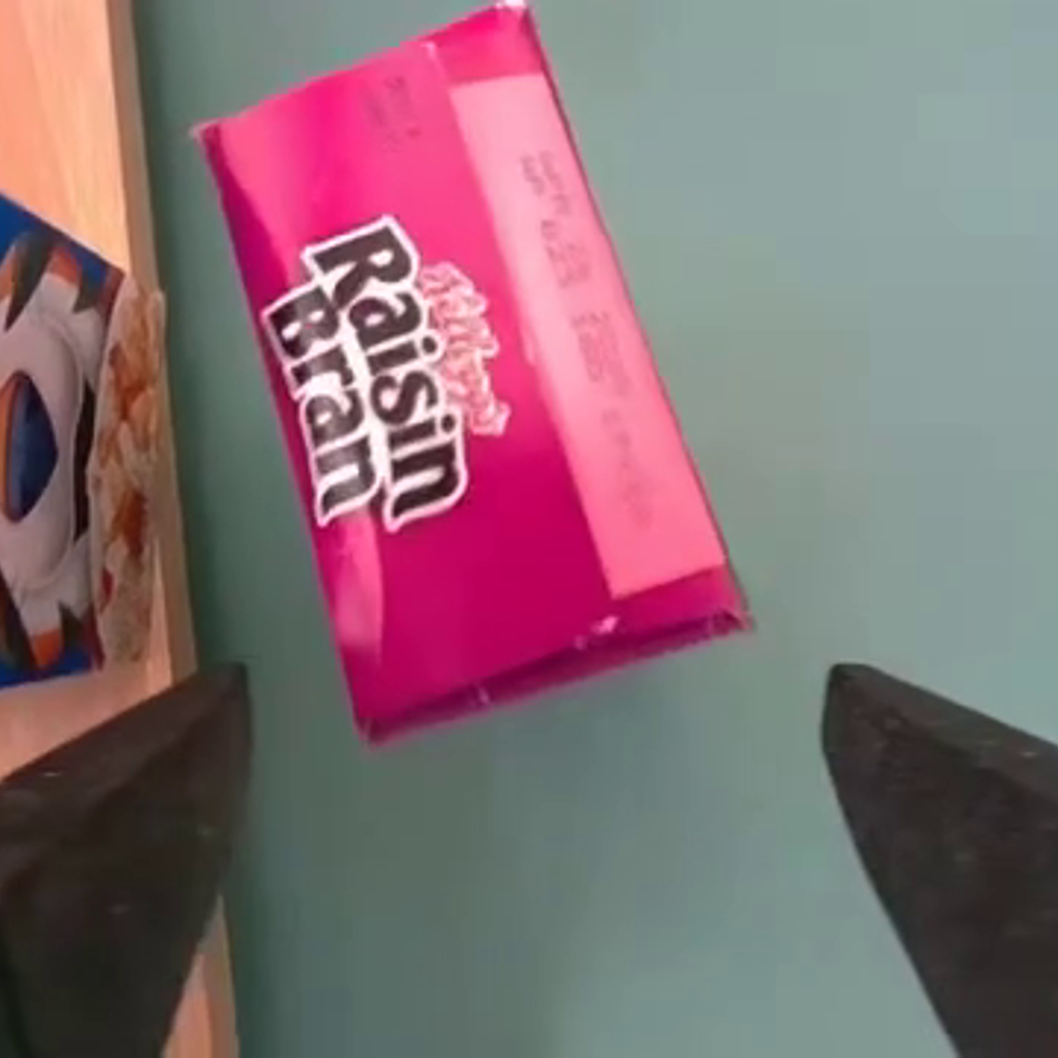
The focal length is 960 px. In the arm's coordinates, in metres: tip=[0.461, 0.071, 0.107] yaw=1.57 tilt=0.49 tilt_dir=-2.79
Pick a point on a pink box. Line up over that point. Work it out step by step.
Pink box: at (521, 553)
Spot straight below the gripper: (543, 703)
Gap right in the image ≈ 0.000 m
Gap up in the image ≈ 0.016 m
Image right, in the arm's axes = (cos(yaw), sin(yaw)) = (cos(1.57), sin(1.57)) = (0.001, 1.000)
Image up, in the arm's axes = (-sin(yaw), cos(yaw)) = (-1.000, 0.001)
Move = gap right × image right + gap up × image up = 0.000 × (0.001, 1.000) + 0.016 × (-1.000, 0.001) = (-0.016, 0.000) m
New position = tip + move = (0.461, 0.071) + (-0.016, 0.000) = (0.445, 0.071) m
Distance to move = √((-0.016)² + 0.000²) = 0.016 m
Lined up to begin with (within 0.02 m)? 0.016 < 0.02, so yes
